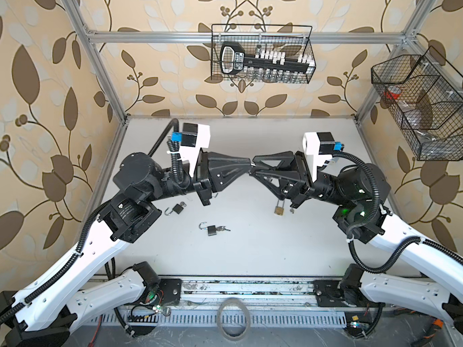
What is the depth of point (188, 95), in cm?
116.9
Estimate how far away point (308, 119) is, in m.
1.255
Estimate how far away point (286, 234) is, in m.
0.885
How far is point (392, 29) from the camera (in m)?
0.926
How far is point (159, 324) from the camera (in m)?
0.707
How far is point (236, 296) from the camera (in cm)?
76.7
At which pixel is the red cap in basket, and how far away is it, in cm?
(393, 92), 89.0 cm
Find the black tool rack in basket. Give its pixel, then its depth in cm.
(233, 60), 86.6 cm
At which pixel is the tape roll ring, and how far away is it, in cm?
(238, 302), 75.2 cm
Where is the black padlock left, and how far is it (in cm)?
(178, 208), 93.4 cm
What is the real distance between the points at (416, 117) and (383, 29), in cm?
36.0
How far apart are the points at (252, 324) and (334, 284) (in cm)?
27.3
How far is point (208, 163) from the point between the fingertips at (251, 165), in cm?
8.2
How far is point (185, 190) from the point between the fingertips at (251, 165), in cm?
13.1
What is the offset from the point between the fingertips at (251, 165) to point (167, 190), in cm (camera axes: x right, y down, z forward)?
-15.6, 4.5, -1.4
